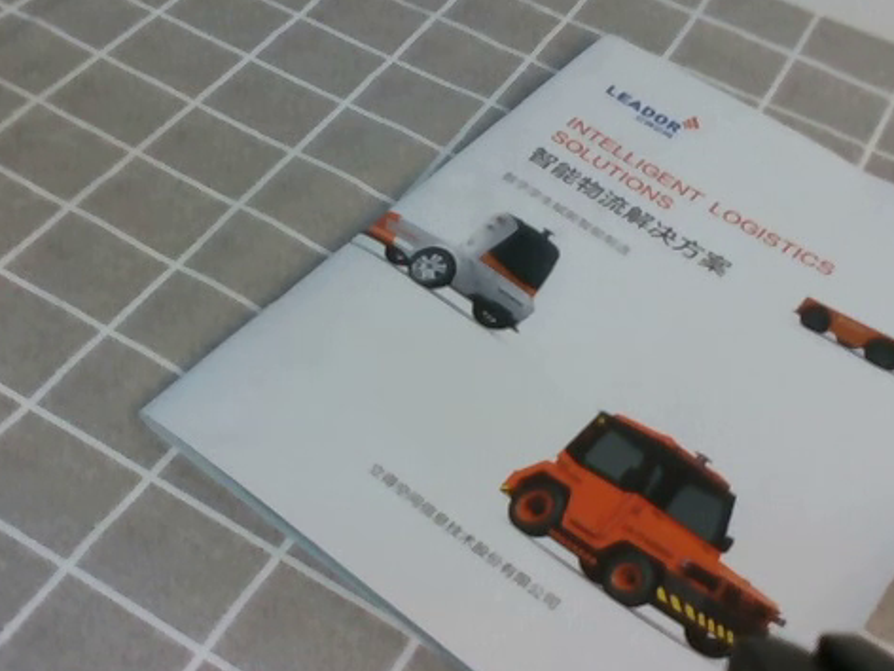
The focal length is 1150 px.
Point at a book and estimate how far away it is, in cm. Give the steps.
Position in the image: (601, 387)
Edge pixels: (396, 203), (891, 578)
Size in the image = √((891 − 396)² + (578 − 203)²) = 621 px
True size ≈ 21.9 cm
Depth = focal length × true size ÷ size in the image = 1150 × 21.9 ÷ 621 = 40.6 cm
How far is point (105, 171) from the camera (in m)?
0.442
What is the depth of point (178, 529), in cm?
35.3
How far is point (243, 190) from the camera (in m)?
0.445
